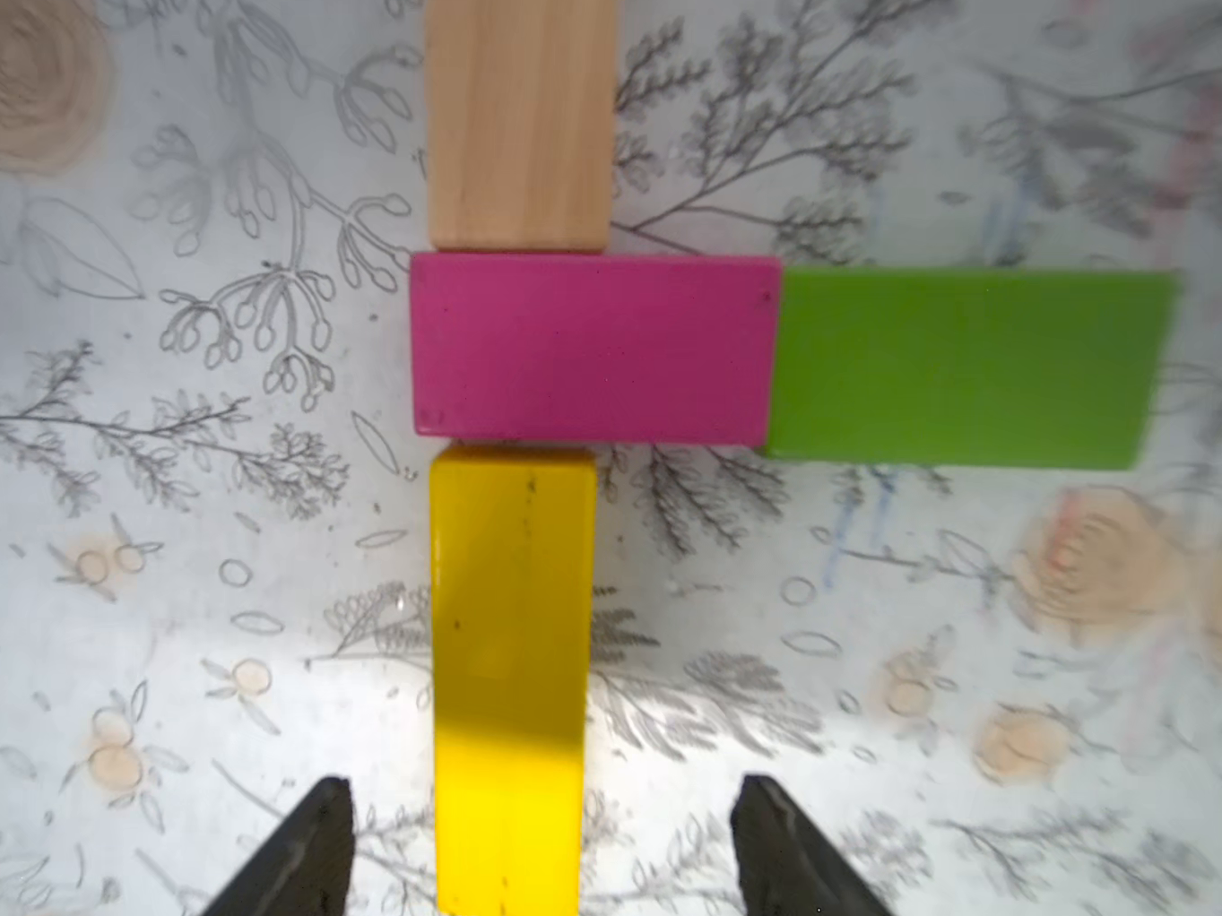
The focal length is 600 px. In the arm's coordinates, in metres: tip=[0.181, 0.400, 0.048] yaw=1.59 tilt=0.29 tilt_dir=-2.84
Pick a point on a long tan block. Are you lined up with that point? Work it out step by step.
Long tan block: pixel (520, 87)
Spot straight below the gripper: (557, 727)
Error right in the image ≈ -0.006 m
Error up in the image ≈ 0.104 m
Image right, in the arm's axes = (cos(yaw), sin(yaw)) = (cos(1.59), sin(1.59)) = (-0.019, 1.000)
Image up, in the arm's axes = (-sin(yaw), cos(yaw)) = (-1.000, -0.019)
Move = error right × image right + error up × image up = -0.006 × (-0.019, 1.000) + 0.104 × (-1.000, -0.019) = (-0.104, -0.008) m
New position = tip + move = (0.181, 0.400) + (-0.104, -0.008) = (0.077, 0.392) m
Distance to move = √((-0.104)² + (-0.008)²) = 0.104 m
Lined up (within 0.02 m)? 0.104 ≥ 0.02, so no
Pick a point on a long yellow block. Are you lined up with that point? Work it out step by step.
Long yellow block: pixel (511, 674)
Spot straight below the gripper: (557, 727)
Error right in the image ≈ -0.009 m
Error up in the image ≈ 0.010 m
Image right, in the arm's axes = (cos(yaw), sin(yaw)) = (cos(1.59), sin(1.59)) = (-0.019, 1.000)
Image up, in the arm's axes = (-sin(yaw), cos(yaw)) = (-1.000, -0.019)
Move = error right × image right + error up × image up = -0.009 × (-0.019, 1.000) + 0.010 × (-1.000, -0.019) = (-0.010, -0.009) m
New position = tip + move = (0.181, 0.400) + (-0.010, -0.009) = (0.171, 0.391) m
Distance to move = √((-0.010)² + (-0.009)²) = 0.013 m
Lined up (within 0.02 m)? 0.013 < 0.02, so yes
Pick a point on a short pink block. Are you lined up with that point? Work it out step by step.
Short pink block: pixel (591, 348)
Spot straight below the gripper: (557, 727)
Error right in the image ≈ 0.005 m
Error up in the image ≈ 0.067 m
Image right, in the arm's axes = (cos(yaw), sin(yaw)) = (cos(1.59), sin(1.59)) = (-0.019, 1.000)
Image up, in the arm's axes = (-sin(yaw), cos(yaw)) = (-1.000, -0.019)
Move = error right × image right + error up × image up = 0.005 × (-0.019, 1.000) + 0.067 × (-1.000, -0.019) = (-0.067, 0.004) m
New position = tip + move = (0.181, 0.400) + (-0.067, 0.004) = (0.114, 0.404) m
Distance to move = √((-0.067)² + 0.004²) = 0.067 m
Lined up (within 0.02 m)? 0.067 ≥ 0.02, so no
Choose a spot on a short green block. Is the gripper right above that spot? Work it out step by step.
Short green block: pixel (967, 366)
Spot straight below the gripper: (557, 727)
Error right in the image ≈ 0.066 m
Error up in the image ≈ 0.065 m
Image right, in the arm's axes = (cos(yaw), sin(yaw)) = (cos(1.59), sin(1.59)) = (-0.019, 1.000)
Image up, in the arm's axes = (-sin(yaw), cos(yaw)) = (-1.000, -0.019)
Move = error right × image right + error up × image up = 0.066 × (-0.019, 1.000) + 0.065 × (-1.000, -0.019) = (-0.066, 0.065) m
New position = tip + move = (0.181, 0.400) + (-0.066, 0.065) = (0.115, 0.465) m
Distance to move = √((-0.066)² + 0.065²) = 0.093 m
Lined up (within 0.02 m)? 0.093 ≥ 0.02, so no
